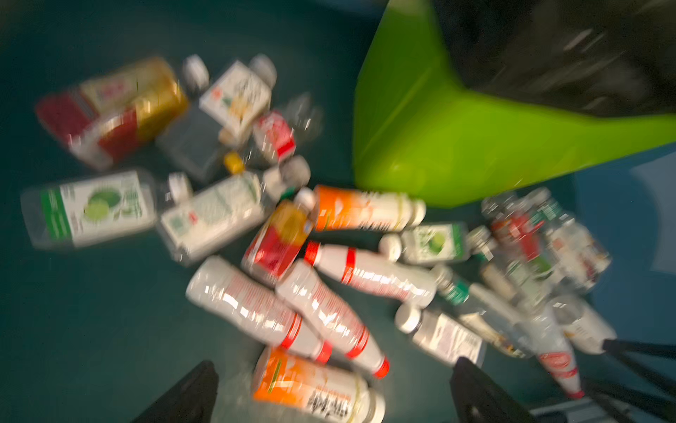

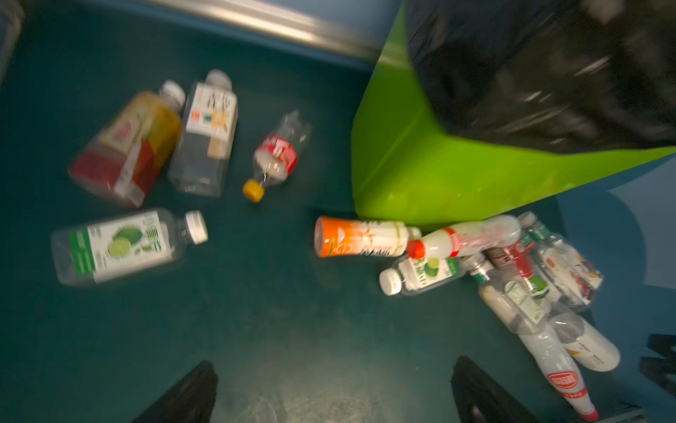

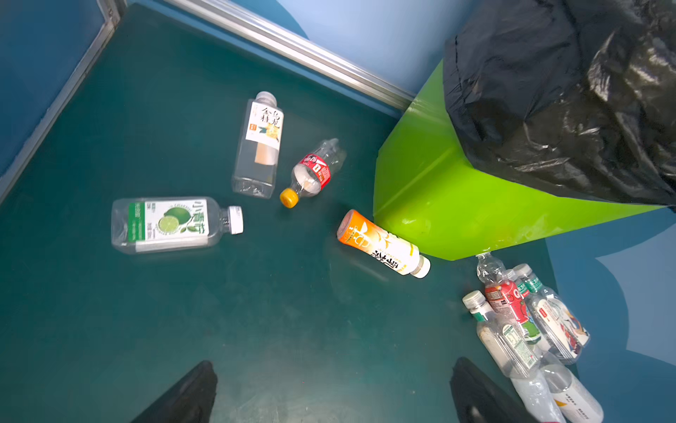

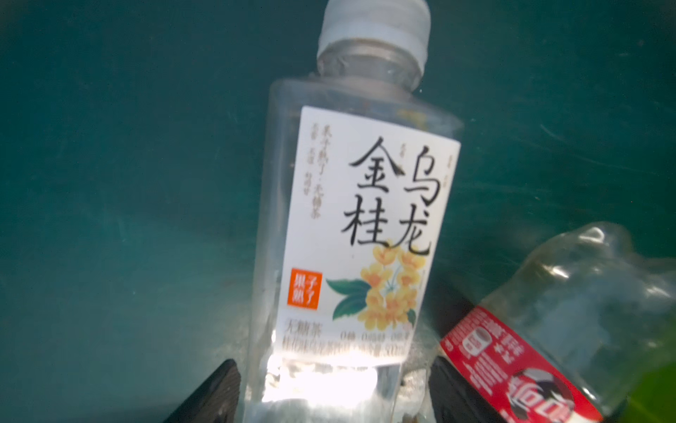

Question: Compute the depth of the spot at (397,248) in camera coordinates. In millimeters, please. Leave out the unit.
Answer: 82

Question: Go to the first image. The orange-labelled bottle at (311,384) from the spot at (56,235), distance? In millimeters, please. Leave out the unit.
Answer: 332

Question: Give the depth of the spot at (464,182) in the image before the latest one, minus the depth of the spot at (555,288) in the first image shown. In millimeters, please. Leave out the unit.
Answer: -149

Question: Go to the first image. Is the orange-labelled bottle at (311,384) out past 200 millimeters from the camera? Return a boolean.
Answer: true

